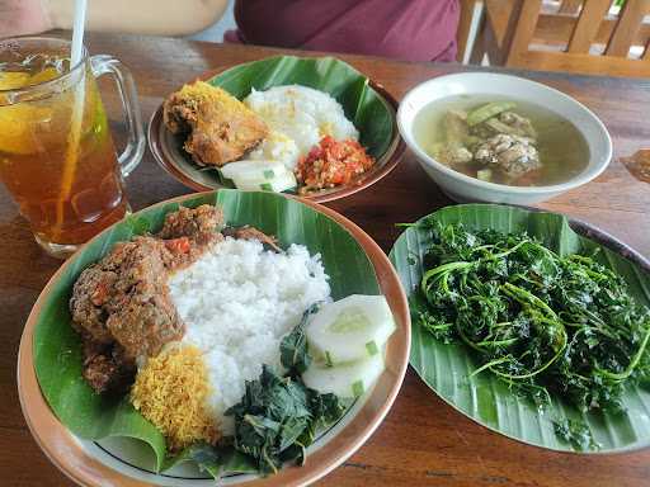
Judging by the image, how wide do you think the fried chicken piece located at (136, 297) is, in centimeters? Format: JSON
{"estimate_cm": 6.6}

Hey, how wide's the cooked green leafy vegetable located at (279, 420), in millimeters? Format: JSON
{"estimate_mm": 60}

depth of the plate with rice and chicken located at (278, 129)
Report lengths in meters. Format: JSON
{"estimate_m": 0.613}

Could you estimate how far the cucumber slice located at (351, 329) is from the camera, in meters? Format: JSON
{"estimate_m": 0.415}

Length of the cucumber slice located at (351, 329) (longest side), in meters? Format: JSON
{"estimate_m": 0.051}

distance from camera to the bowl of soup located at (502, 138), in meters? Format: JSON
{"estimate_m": 0.597}

